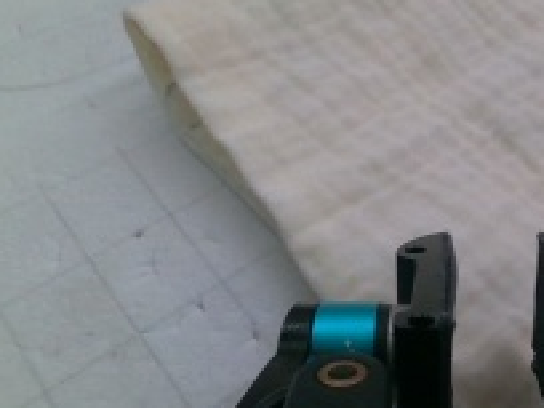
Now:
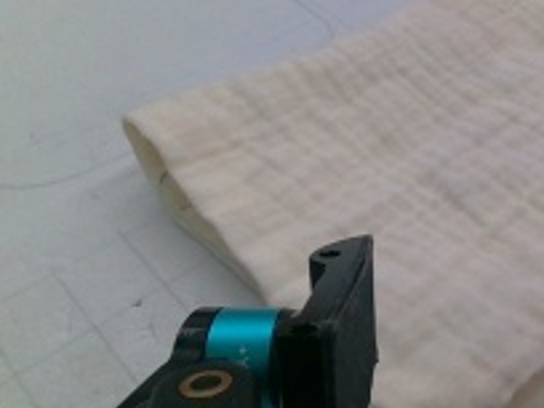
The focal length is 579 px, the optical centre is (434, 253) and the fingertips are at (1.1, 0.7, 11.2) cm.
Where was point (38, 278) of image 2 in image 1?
[26, 197]
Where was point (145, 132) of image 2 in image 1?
[149, 32]
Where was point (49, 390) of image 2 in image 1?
[35, 328]
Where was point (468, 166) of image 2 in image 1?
[522, 100]
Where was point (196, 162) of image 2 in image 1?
[209, 72]
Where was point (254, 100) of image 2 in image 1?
[279, 2]
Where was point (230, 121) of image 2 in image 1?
[250, 26]
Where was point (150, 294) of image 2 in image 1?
[153, 224]
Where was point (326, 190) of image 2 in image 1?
[359, 117]
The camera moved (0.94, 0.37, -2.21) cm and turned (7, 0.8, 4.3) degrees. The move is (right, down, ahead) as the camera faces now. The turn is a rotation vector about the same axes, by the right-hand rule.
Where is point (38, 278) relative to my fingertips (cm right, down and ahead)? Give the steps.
In image 1: (26, 197)
Lens distortion: small
Without the rotation = (26, 197) rotated by (-7, -0.8, -4.3) degrees = (14, 299)
Shift in x = 14 − 38 = -24 px
Pixels from centre = 14 − 434 = -420 px
Depth = (focal length × move right − pixels from centre × move ahead) ÷ shift = (579 × 0.94 − (-420) × (-2.21)) ÷ (-24) = (544.26 − 928.2) ÷ (-24) = -383.94 ÷ (-24) = 16.0 cm
Right of the camera ≈ -11.1 cm
Down from the camera ≈ 0.7 cm
Offset = (right, down, depth) − fingertips = (-11.1, 0.7, 16.0) − (1.1, 0.7, 11.2) = (-12.2, 0.0, 4.8) cm
Between the fingers? no
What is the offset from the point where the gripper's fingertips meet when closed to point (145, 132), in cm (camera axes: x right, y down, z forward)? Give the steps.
In image 1: (149, 32)
Lens distortion: small
Without the rotation = (149, 32) rotated by (-7, -0.8, -4.3) degrees = (137, 130)
Shift in x = 137 − 145 = -8 px, too small to triangulate
Estimated depth ≈ 17.3 cm
Right of the camera = (x − centre x) × depth ÷ focal length = (145 − 434) × 17.3 ÷ 579 = -8.6 cm
Down from the camera = (y − centre y) × depth ÷ focal length = (132 − 253) × 17.3 ÷ 579 = -3.6 cm
Offset = (right, down, depth) − fingertips = (-8.6, -3.6, 17.3) − (1.1, 0.7, 11.2) = (-9.7, -4.3, 6.1) cm
Between the fingers? no
